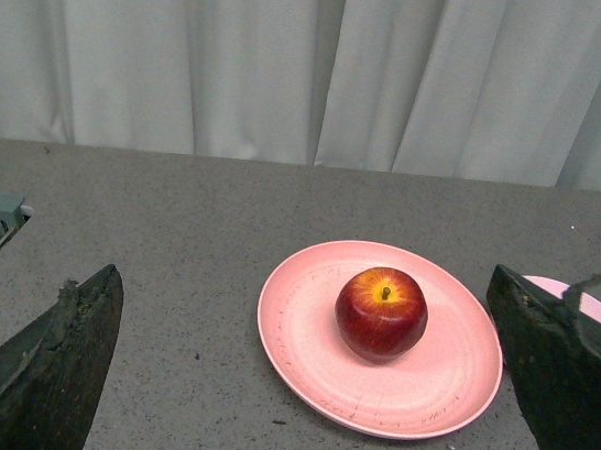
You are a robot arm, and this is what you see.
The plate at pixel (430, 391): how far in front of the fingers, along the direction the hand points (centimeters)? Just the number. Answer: 17.1
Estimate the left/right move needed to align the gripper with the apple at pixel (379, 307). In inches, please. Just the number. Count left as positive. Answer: -3.6
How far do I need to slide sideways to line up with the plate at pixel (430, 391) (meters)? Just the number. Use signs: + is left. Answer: -0.142
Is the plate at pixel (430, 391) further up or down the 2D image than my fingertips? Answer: down
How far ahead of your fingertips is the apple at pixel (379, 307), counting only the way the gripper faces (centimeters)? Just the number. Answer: 20.1
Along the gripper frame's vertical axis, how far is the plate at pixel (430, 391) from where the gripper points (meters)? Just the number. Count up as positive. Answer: -0.274
